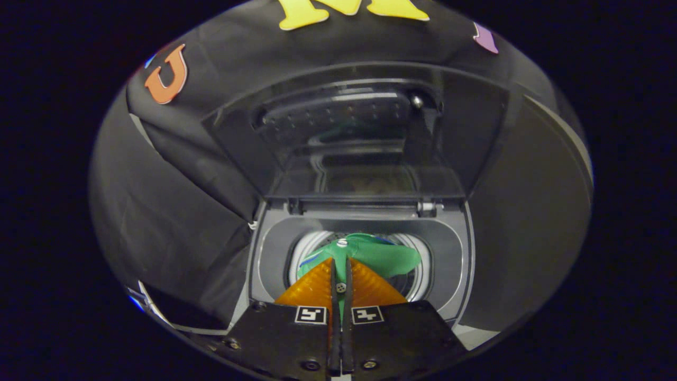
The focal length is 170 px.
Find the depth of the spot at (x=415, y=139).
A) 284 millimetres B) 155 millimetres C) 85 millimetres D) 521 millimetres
B
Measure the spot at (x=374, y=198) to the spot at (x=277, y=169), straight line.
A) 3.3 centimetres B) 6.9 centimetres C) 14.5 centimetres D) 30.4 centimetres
C
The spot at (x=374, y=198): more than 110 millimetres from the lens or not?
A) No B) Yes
B
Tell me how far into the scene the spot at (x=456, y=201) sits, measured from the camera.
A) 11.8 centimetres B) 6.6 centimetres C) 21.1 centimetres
C
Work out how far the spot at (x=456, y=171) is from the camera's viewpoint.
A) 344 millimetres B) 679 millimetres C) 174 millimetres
C
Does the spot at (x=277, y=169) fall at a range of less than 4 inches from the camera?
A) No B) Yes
A
